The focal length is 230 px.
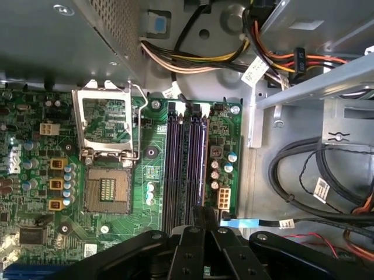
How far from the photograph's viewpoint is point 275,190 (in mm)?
222

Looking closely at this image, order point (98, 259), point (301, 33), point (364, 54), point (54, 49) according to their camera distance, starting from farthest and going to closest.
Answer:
point (364, 54)
point (301, 33)
point (54, 49)
point (98, 259)

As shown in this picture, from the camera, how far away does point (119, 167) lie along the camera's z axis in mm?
210

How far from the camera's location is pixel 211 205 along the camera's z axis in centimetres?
20.8

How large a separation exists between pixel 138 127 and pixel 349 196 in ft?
0.62

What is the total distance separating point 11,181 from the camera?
0.21 metres

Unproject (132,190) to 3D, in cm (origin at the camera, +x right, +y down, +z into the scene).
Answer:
(-5.0, 4.4, 21.2)

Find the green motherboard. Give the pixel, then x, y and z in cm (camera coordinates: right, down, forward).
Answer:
[150, 174], at (-3.3, 3.0, 21.2)

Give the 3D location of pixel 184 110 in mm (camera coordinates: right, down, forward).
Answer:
(-3, -27, 193)

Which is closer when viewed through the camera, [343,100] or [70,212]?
[343,100]

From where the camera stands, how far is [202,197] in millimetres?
201

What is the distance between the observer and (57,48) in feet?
0.39

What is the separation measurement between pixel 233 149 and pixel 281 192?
63mm

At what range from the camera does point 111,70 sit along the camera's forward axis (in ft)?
0.51

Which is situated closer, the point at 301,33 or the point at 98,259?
the point at 98,259

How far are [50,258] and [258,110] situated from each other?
0.24m

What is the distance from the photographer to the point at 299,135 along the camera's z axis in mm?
228

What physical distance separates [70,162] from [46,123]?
0.04 m

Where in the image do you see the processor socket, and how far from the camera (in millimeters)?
(105, 192), 210 millimeters
